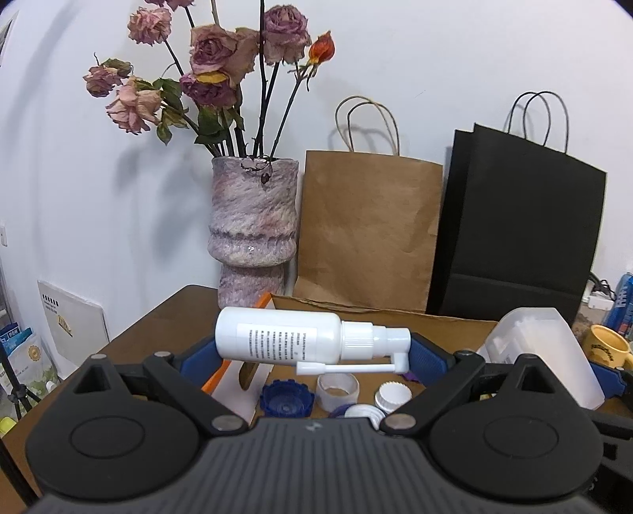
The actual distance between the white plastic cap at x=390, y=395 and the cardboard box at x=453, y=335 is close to 6 in.
